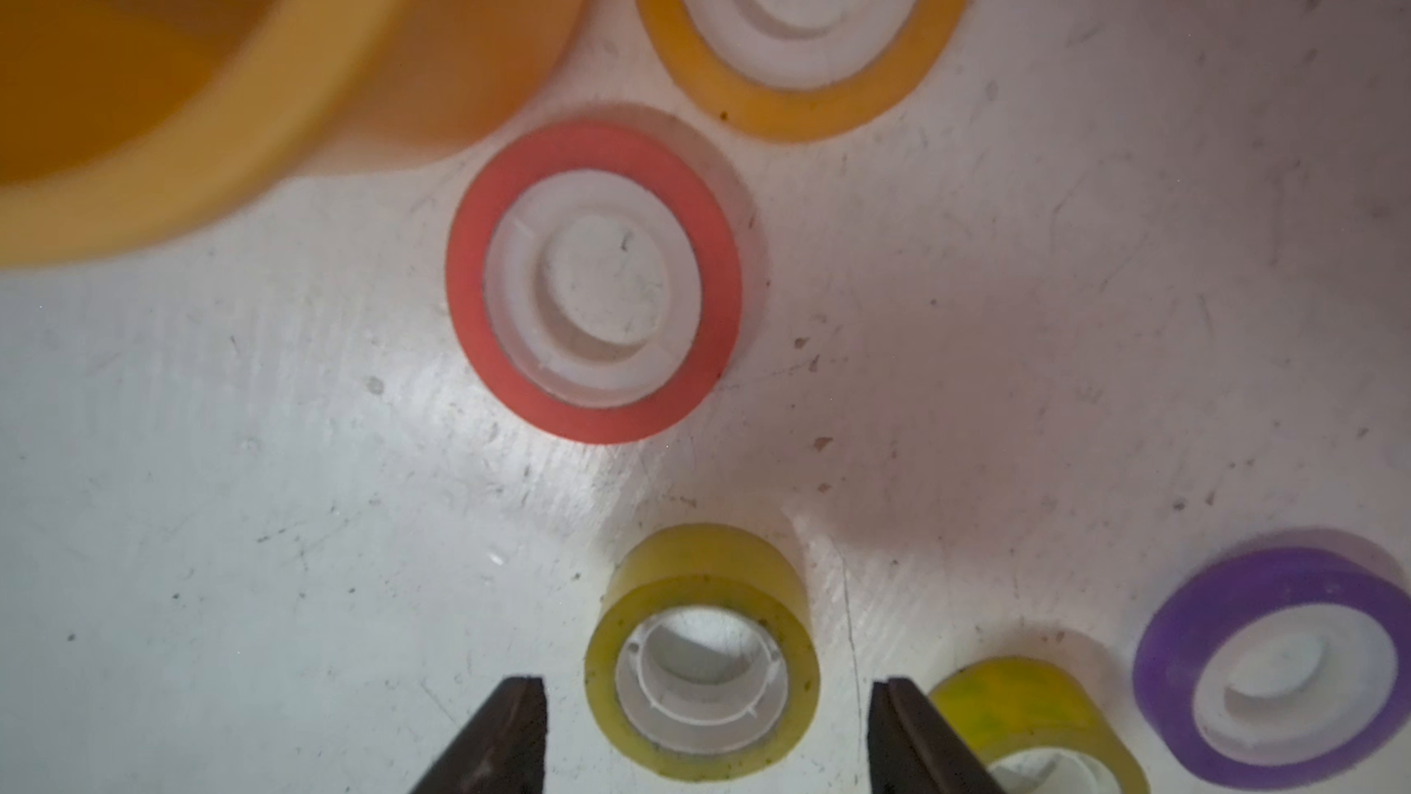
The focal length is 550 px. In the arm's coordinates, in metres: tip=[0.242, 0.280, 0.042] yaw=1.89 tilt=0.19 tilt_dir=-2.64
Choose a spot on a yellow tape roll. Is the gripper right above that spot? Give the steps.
Yellow tape roll: pixel (708, 711)
Going straight down, the gripper lands at: (733, 591)
Offset right in the image ≈ -0.005 m
Offset up in the image ≈ -0.022 m
Image right, in the arm's axes = (cos(yaw), sin(yaw)) = (cos(1.89), sin(1.89)) = (-0.314, 0.949)
Image up, in the arm's axes = (-sin(yaw), cos(yaw)) = (-0.949, -0.314)
Move = offset right × image right + offset up × image up = -0.005 × (-0.314, 0.949) + (-0.022) × (-0.949, -0.314) = (0.022, 0.002) m
New position = tip + move = (0.242, 0.280) + (0.022, 0.002) = (0.264, 0.282) m
Distance to move = √(0.022² + 0.002²) = 0.022 m
Lined up (within 0.02 m)? 0.022 ≥ 0.02, so no
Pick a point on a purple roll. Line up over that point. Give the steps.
Purple roll: pixel (1284, 659)
Going straight down, the gripper lands at: (733, 591)
Offset right in the image ≈ 0.128 m
Offset up in the image ≈ -0.015 m
Image right, in the arm's axes = (cos(yaw), sin(yaw)) = (cos(1.89), sin(1.89)) = (-0.314, 0.949)
Image up, in the arm's axes = (-sin(yaw), cos(yaw)) = (-0.949, -0.314)
Move = offset right × image right + offset up × image up = 0.128 × (-0.314, 0.949) + (-0.015) × (-0.949, -0.314) = (-0.026, 0.126) m
New position = tip + move = (0.242, 0.280) + (-0.026, 0.126) = (0.216, 0.406) m
Distance to move = √((-0.026)² + 0.126²) = 0.129 m
Lined up already (within 0.02 m)? 0.129 ≥ 0.02, so no
